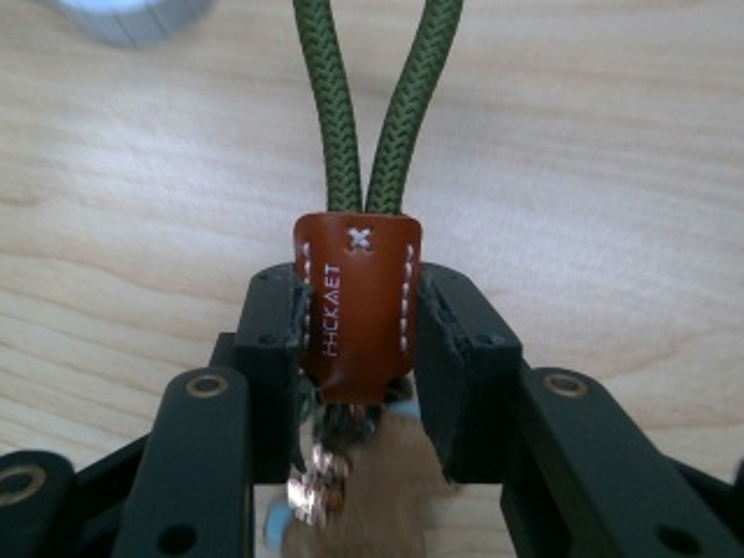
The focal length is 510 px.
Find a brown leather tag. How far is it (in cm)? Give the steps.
Position in the image: (354, 247)
Edge pixels: (358, 215), (358, 403)
Span in the image = 403 − 215 = 188 px
Real span ≈ 3.1 cm
Depth = focal length × real span ÷ span in the image = 510 × 3.1 ÷ 188 = 8.4 cm
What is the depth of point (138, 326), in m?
0.144
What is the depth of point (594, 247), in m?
0.135
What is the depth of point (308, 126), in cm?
14.5
